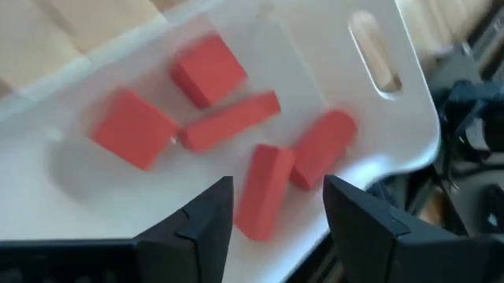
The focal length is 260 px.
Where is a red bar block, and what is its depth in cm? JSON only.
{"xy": [319, 149], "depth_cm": 18.9}
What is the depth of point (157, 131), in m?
0.142
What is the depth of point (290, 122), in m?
0.208
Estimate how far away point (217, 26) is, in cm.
17.6
